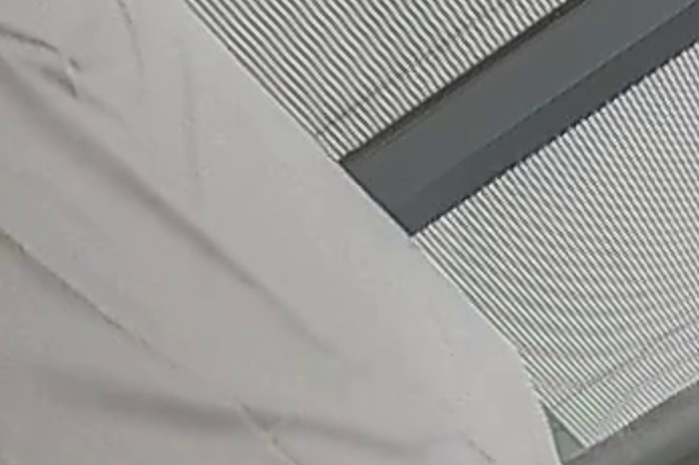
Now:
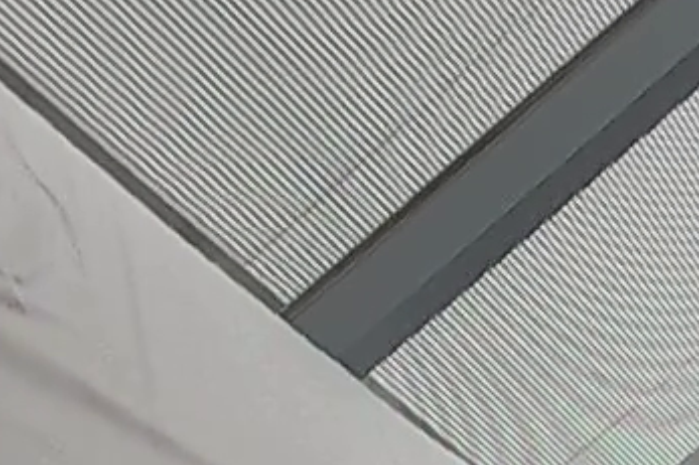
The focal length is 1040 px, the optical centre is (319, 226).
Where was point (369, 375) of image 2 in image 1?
[414, 233]
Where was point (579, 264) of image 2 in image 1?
[637, 154]
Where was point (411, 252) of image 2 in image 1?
[464, 124]
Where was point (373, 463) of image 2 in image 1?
[413, 314]
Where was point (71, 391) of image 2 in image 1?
[112, 181]
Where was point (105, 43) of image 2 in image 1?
out of view
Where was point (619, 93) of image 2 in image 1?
out of view
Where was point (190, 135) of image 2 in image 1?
out of view
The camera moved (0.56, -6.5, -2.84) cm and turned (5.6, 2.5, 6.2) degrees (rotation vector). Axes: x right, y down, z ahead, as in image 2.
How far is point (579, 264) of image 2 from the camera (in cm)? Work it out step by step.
Same point in image 1: (637, 154)
Lens distortion: too large to triangulate
Depth by eye ≈ 160.7 cm
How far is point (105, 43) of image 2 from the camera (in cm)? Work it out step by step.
Same point in image 1: out of view, so can't triangulate
Depth by eye ≈ 130.5 cm
